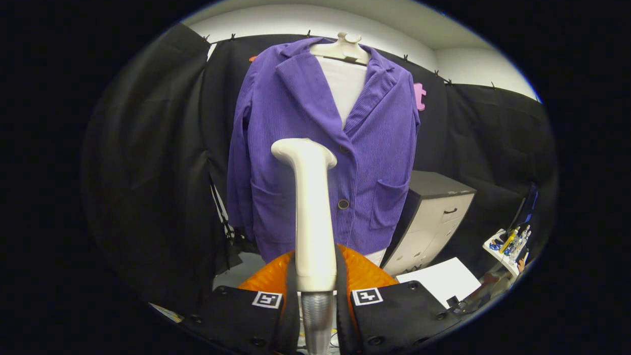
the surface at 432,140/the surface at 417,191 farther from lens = surface at 432,140
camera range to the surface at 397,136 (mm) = 366
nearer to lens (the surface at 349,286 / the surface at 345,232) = surface at 349,286
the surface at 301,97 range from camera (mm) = 278
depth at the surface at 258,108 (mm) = 277
